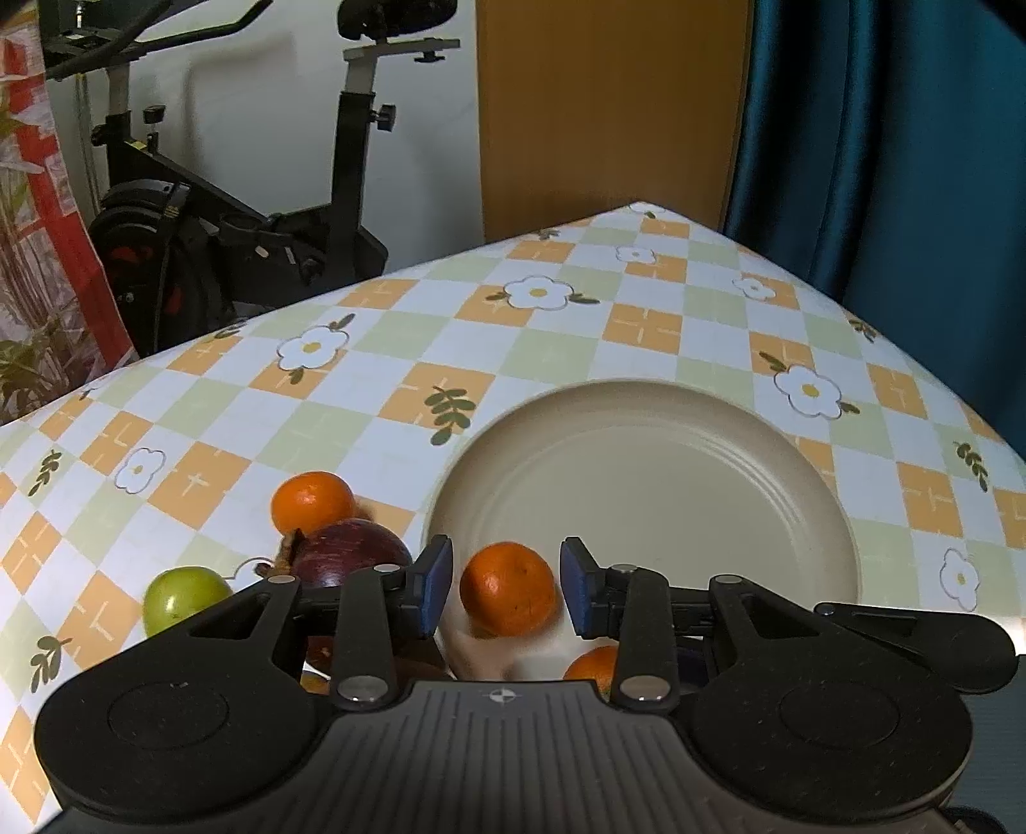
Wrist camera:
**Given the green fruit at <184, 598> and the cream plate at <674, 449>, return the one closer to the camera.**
the green fruit

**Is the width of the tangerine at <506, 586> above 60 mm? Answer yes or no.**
no

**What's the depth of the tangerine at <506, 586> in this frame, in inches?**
6.8 in

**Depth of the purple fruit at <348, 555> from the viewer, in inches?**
6.1 in

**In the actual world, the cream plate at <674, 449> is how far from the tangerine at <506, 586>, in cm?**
12.4 cm

